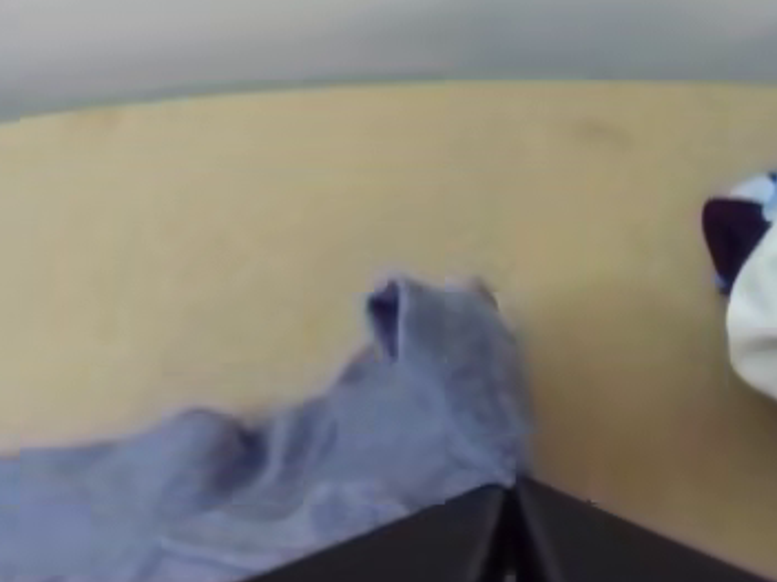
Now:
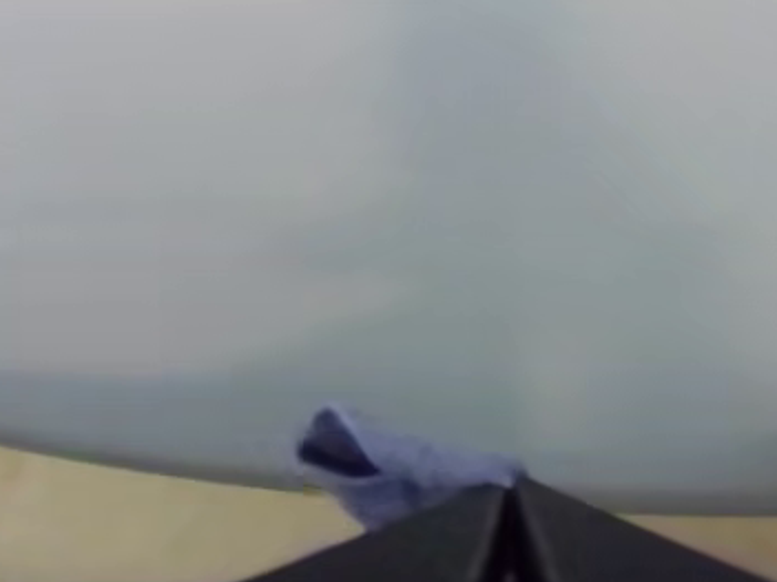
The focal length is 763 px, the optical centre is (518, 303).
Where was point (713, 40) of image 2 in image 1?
out of view
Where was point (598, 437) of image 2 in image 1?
[585, 43]
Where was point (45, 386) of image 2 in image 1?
[137, 61]
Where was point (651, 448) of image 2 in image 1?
[631, 54]
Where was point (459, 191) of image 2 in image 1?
out of view
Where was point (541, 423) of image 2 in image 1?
[537, 32]
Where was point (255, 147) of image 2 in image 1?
out of view
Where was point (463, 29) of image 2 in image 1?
out of view
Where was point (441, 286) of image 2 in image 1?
out of view
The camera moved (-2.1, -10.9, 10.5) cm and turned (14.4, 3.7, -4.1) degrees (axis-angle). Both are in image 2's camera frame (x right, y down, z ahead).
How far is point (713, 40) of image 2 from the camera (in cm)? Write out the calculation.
In image 1: out of view, so can't triangulate
Estimated depth ~ 24.0 cm
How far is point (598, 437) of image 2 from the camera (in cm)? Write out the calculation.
In image 1: (585, 43)
Lens distortion: too large to triangulate
Estimated depth ~ 38.0 cm
